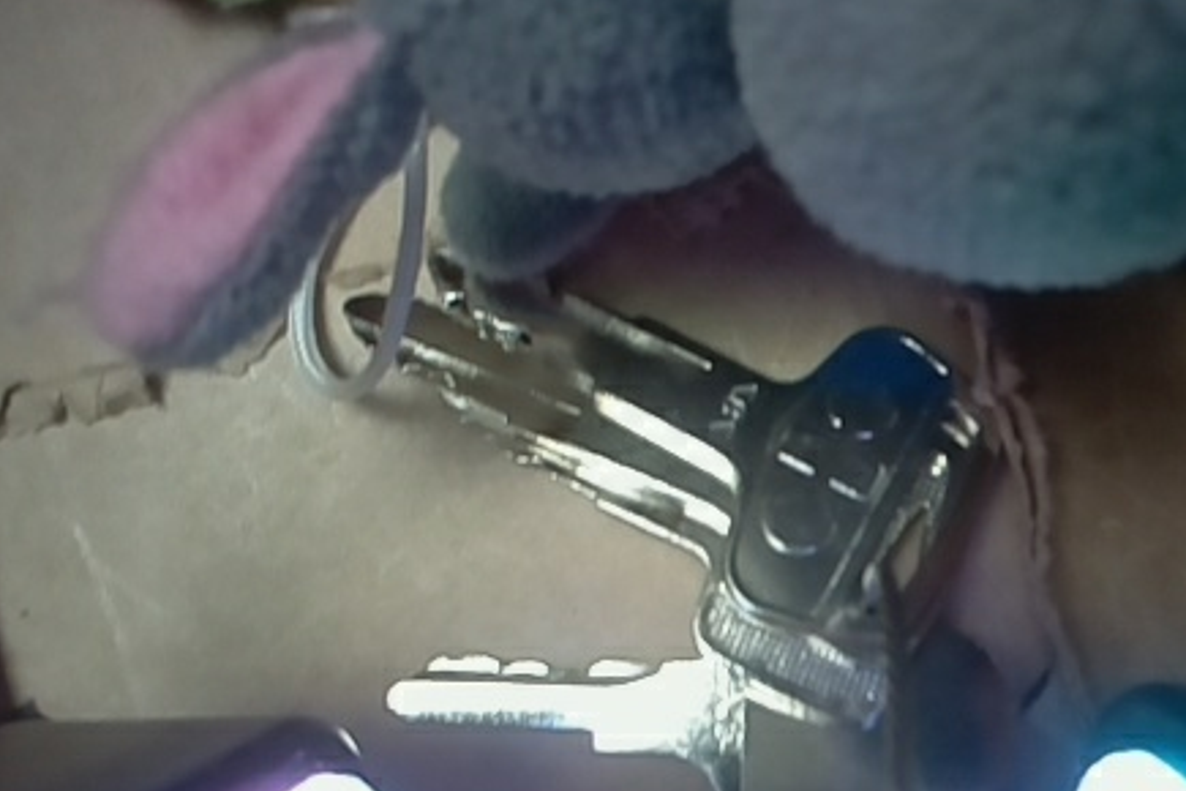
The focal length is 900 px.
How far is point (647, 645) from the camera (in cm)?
8.4
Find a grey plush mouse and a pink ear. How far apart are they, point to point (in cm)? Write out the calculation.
Grey plush mouse: at (1037, 39), depth: about 3.1 cm
Pink ear: at (194, 211), depth: about 5.0 cm
Gap across the image: about 4.1 cm
Depth gap = 5.0 - 3.1 = 1.9 cm
Straight-line distance = sqrt(gap across the image^2 + depth gap^2) = sqrt(4.1^2 + 1.9^2) = 4.5 cm
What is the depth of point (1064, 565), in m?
0.08
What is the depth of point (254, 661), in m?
0.09
